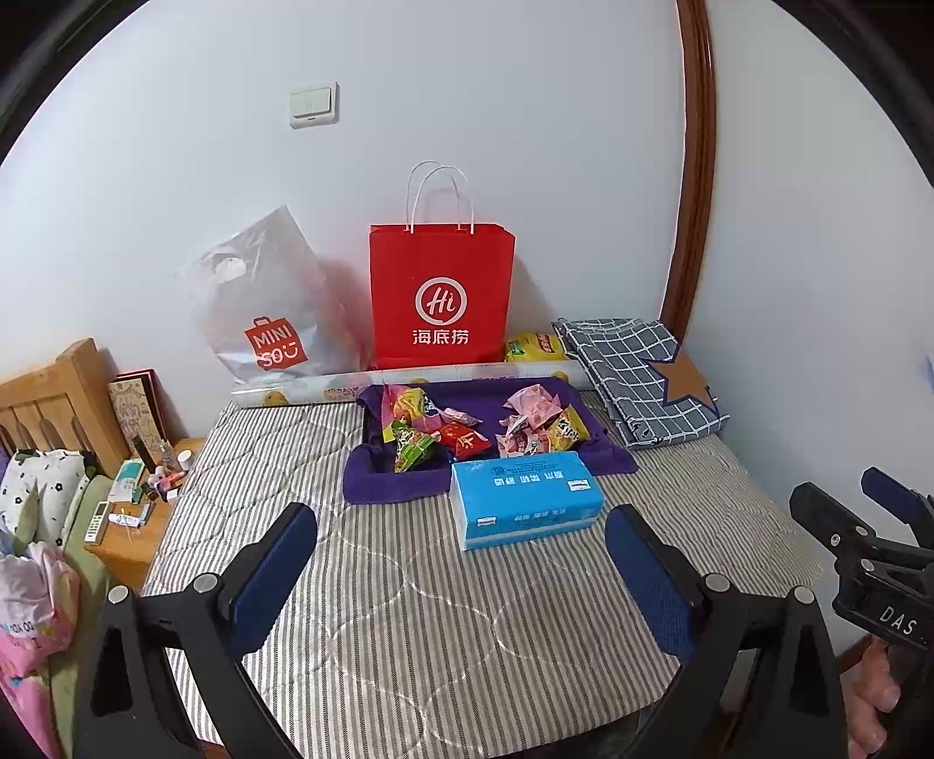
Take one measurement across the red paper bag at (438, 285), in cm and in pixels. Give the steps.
Physical size ≈ 22.6 cm
Opposite edges: (371, 288), (510, 282)
Apparent size = √((510 − 371)² + (288 − 282)²) = 139 px
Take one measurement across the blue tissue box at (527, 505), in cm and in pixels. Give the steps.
Physical size ≈ 9.3 cm
Opposite edges: (521, 456), (532, 538)
Apparent size = √((532 − 521)² + (538 − 456)²) = 83 px
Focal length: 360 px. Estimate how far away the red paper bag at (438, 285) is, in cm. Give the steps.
Depth = focal length × physical size ÷ apparent size = 360 × 22.6 ÷ 139 = 58.5 cm
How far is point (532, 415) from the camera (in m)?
0.498
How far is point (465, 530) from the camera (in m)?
0.342
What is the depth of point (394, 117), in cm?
47.1
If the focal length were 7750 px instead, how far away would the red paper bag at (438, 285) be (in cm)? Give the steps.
Depth = focal length × physical size ÷ apparent size = 7750 × 22.6 ÷ 139 = 1260.1 cm
